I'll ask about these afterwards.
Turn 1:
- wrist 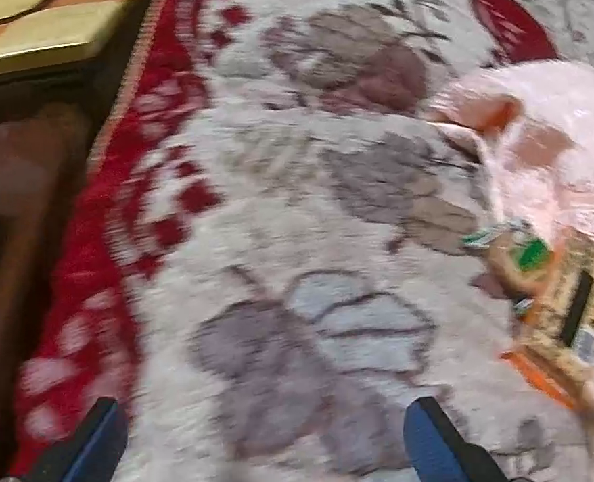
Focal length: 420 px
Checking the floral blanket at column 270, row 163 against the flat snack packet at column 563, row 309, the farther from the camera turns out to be the floral blanket.
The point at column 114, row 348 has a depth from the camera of 19.4 centimetres.
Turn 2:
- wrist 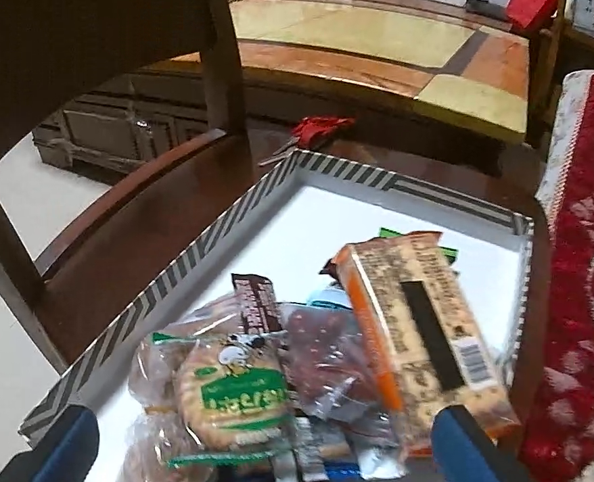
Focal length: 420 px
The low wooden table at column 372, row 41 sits 79.3 centimetres from the camera.
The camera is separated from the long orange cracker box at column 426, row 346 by 18.2 centimetres.
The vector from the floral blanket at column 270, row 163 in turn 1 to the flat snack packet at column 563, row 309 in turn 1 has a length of 22.5 centimetres.
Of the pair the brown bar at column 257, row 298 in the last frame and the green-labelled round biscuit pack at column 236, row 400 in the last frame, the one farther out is the brown bar.
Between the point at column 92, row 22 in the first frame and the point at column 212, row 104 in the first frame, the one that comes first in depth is the point at column 212, row 104 in the first frame.
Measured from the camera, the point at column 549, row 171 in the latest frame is 52.4 centimetres away.
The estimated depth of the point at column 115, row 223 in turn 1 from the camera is 24.9 centimetres.
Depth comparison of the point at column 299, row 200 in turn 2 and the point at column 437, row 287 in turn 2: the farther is the point at column 299, row 200 in turn 2.
